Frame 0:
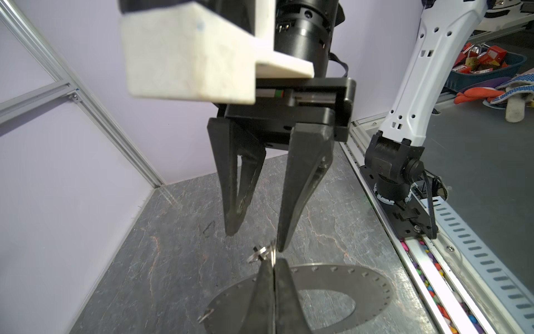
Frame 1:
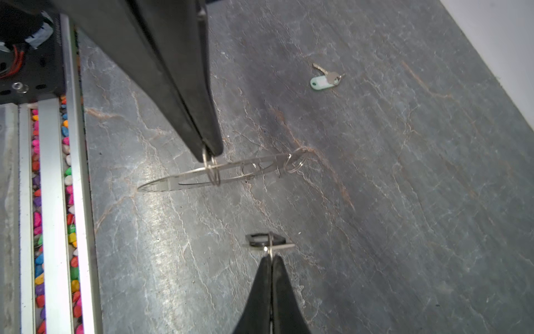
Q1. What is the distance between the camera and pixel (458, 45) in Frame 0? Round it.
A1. 27 centimeters.

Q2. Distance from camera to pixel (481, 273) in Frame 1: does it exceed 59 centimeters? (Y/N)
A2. N.

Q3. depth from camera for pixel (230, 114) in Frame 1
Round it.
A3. 27 centimeters.

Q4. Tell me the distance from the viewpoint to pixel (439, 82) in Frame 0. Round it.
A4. 29 centimeters.

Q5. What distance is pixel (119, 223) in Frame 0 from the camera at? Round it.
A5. 61 centimeters.

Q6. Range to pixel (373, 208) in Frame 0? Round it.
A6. 42 centimeters.

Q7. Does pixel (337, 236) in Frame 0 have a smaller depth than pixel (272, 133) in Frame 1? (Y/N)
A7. N.

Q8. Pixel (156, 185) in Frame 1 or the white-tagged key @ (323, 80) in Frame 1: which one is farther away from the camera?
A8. The white-tagged key @ (323, 80) in Frame 1.

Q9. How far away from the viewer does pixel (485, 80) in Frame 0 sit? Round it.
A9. 55 centimeters.

